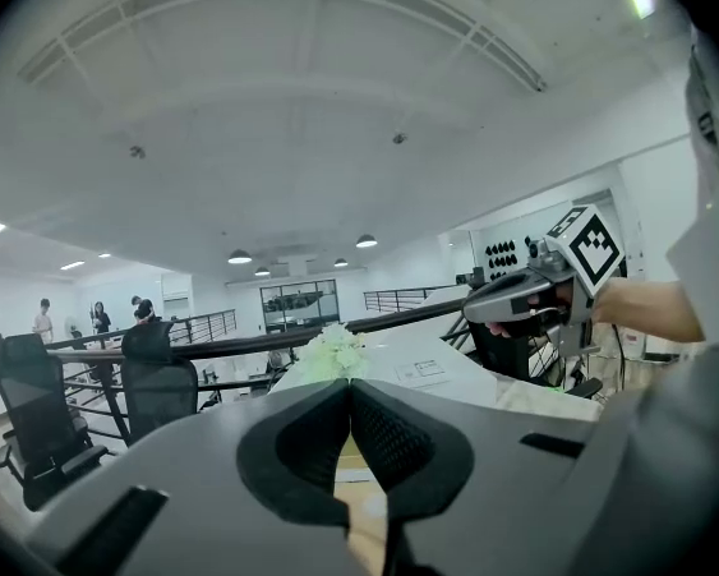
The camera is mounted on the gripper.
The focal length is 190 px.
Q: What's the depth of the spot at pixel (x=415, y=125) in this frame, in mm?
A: Close to 2265 millimetres.
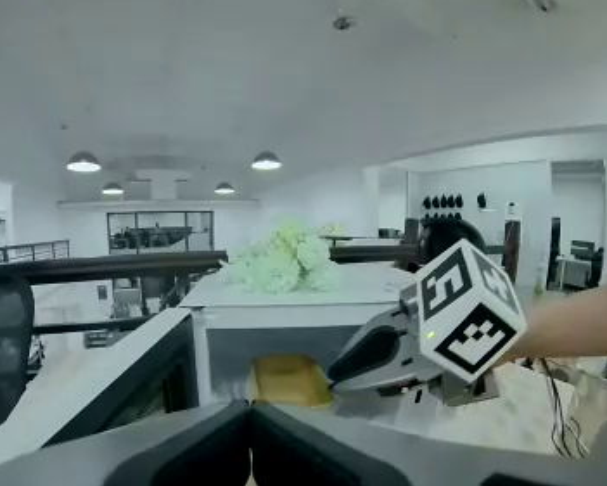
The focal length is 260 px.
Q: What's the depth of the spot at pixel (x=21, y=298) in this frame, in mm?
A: Close to 342 millimetres.
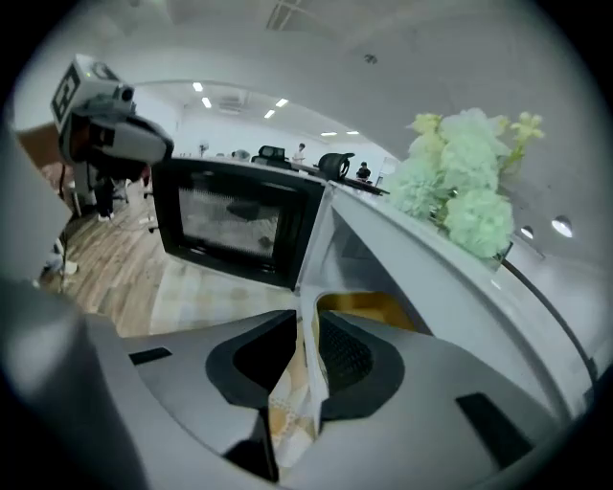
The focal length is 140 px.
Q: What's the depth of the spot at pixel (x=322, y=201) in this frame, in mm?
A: Close to 237 millimetres.
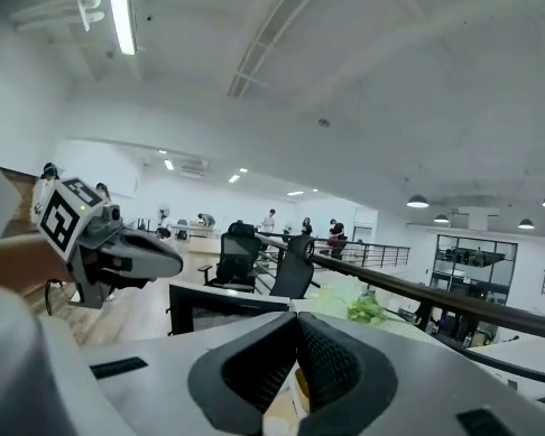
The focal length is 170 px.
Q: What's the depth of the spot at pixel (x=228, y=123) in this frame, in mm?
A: Close to 2840 millimetres.
